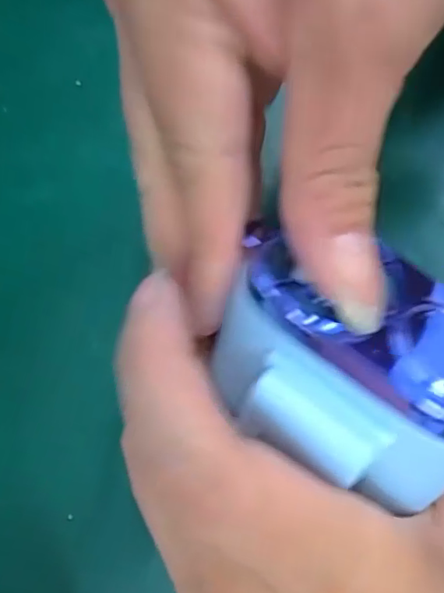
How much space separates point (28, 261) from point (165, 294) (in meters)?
0.130

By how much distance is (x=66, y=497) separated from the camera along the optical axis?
20.1 cm

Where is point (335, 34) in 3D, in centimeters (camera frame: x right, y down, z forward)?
(2.1, -4.9, 10.4)

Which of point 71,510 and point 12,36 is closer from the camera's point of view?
point 71,510

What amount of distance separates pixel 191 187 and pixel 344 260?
3.8 centimetres

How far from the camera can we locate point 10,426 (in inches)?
8.30

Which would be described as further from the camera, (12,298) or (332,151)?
(12,298)

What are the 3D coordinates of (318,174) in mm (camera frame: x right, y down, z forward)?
(20, -25, 114)

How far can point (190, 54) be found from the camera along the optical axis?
0.369 feet

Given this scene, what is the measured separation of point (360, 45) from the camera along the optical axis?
0.105 metres

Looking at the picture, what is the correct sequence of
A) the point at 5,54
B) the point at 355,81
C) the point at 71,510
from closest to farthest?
the point at 355,81
the point at 71,510
the point at 5,54

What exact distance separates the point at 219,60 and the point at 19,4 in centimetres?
19.6

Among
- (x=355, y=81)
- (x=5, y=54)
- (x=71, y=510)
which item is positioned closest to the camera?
(x=355, y=81)

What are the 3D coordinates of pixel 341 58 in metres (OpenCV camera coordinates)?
(0.023, -0.045, 0.106)

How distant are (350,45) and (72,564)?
18.2 centimetres

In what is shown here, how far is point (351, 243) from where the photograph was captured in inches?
4.53

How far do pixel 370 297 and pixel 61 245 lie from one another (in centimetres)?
15.2

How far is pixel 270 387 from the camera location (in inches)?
4.73

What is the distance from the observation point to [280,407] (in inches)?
4.67

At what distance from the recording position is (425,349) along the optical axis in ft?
0.391

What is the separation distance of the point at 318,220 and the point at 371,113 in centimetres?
2.4

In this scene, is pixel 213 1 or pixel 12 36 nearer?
pixel 213 1

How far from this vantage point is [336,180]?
0.113 meters
